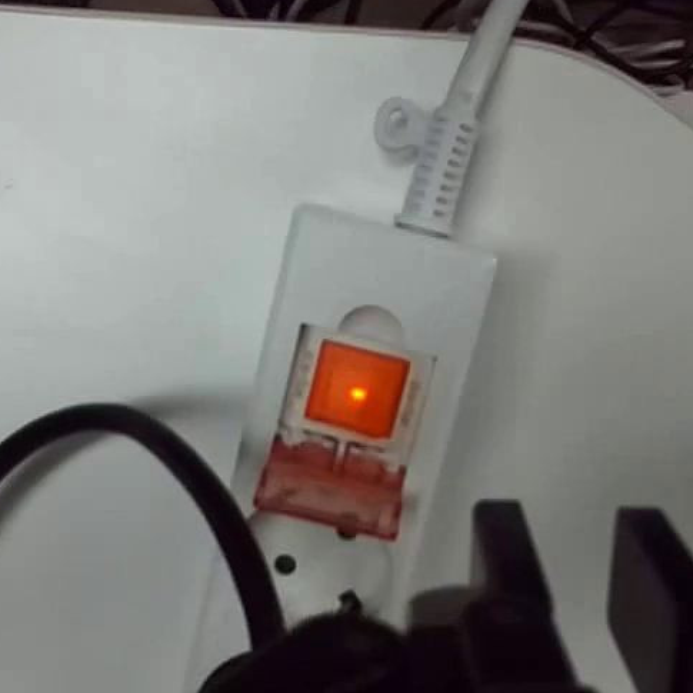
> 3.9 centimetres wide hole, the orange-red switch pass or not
yes
